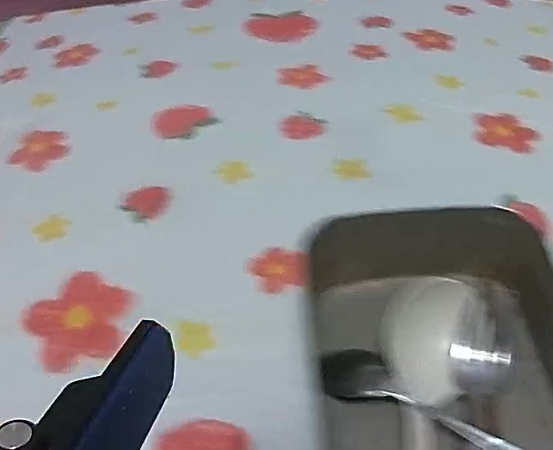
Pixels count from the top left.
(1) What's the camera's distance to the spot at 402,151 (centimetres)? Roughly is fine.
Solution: 38
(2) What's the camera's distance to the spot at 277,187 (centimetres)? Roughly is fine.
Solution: 36
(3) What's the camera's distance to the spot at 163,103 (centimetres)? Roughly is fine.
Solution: 45
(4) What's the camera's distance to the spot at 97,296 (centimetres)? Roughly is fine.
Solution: 30
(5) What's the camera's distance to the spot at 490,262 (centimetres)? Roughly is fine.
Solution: 28
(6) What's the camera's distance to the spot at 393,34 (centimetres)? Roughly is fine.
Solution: 52
